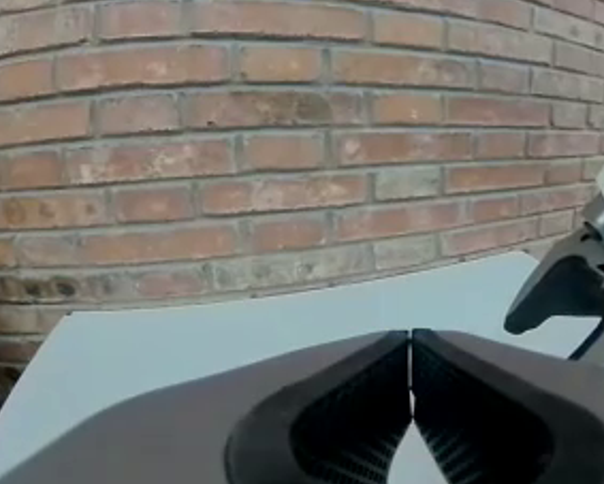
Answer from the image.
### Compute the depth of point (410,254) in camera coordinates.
About 0.525 m.

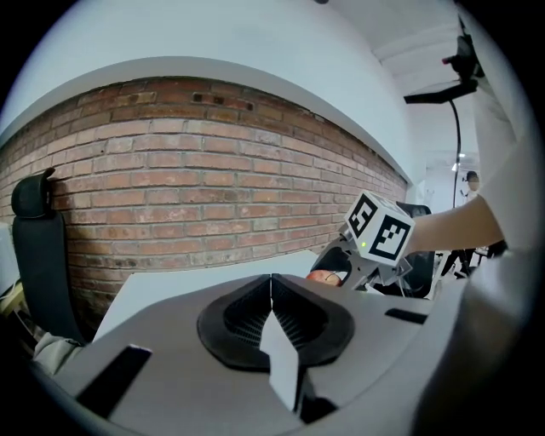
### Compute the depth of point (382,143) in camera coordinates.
About 0.687 m.

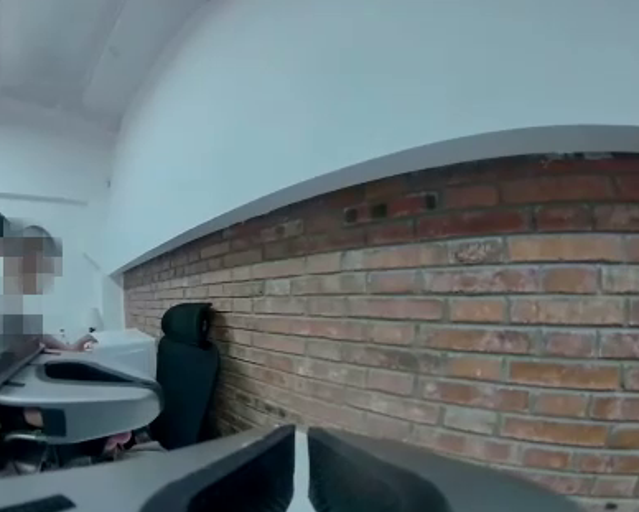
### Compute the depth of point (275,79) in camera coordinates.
About 0.662 m.

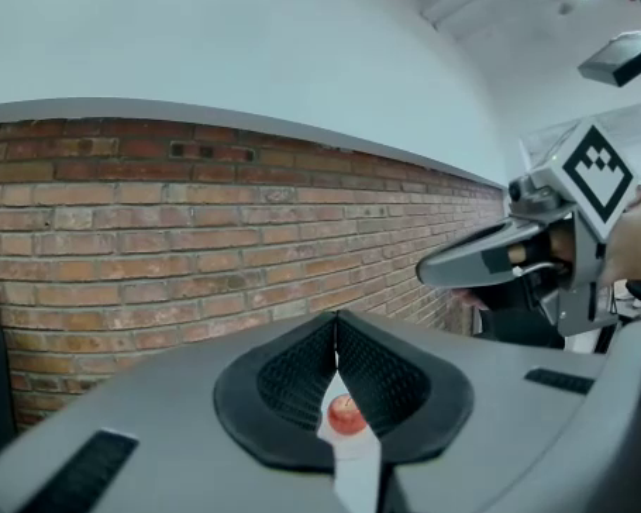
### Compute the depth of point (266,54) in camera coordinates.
About 0.398 m.

